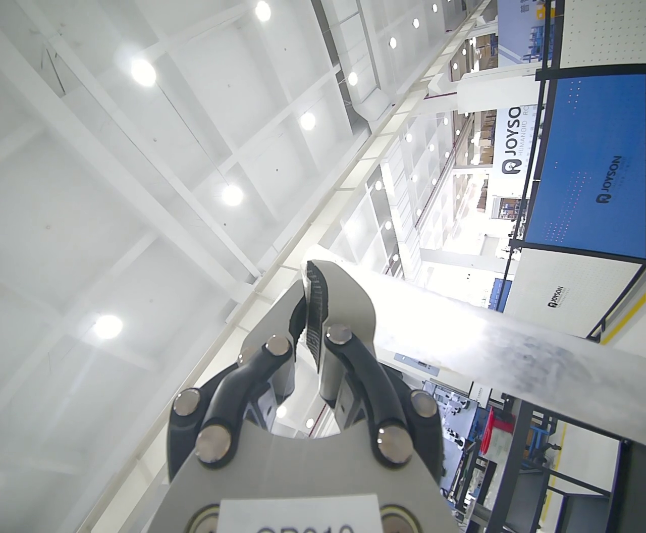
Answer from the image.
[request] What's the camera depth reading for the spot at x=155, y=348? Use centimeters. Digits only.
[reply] 301
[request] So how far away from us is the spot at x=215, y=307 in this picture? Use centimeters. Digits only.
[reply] 330
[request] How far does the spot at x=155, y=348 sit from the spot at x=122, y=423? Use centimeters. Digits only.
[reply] 104
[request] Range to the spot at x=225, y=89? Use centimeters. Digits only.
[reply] 287
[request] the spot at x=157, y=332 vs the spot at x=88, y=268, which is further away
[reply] spot at x=157, y=332
